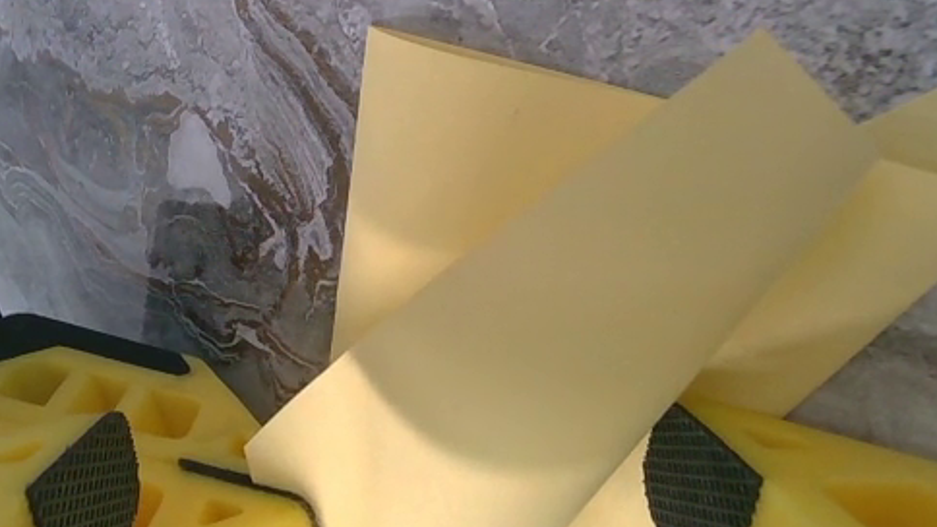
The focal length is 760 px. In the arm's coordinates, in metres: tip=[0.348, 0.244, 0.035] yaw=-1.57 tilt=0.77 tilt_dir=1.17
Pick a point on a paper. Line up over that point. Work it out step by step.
Paper: at (599, 293)
Spot straight below the gripper: (426, 424)
Offset right in the picture: about 0.020 m
Offset up in the picture: about 0.020 m
Picture right, in the arm's axes = (cos(yaw), sin(yaw)) = (cos(-1.57), sin(-1.57)) = (0.001, -1.000)
Picture up, in the arm's axes = (-sin(yaw), cos(yaw)) = (1.000, 0.001)
Move = offset right * picture right + offset up * picture up = 0.020 * (0.001, -1.000) + 0.020 * (1.000, 0.001) = (0.020, -0.020) m
New position = tip + move = (0.348, 0.244) + (0.020, -0.020) = (0.368, 0.224) m
Length of the move = sqrt(0.020^2 + (-0.020)^2) = 0.028 m
Lined up to begin with (within 0.02 m)? 0.028 >= 0.02, so no
